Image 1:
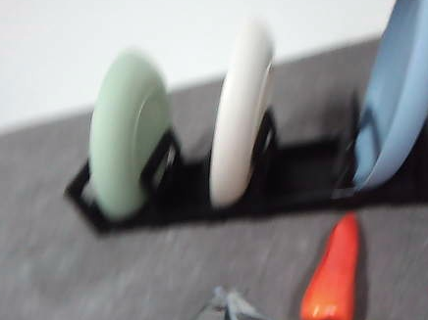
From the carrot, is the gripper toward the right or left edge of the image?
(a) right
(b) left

b

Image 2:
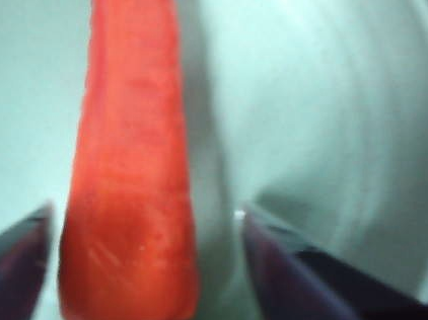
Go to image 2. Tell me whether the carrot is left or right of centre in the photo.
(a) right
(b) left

b

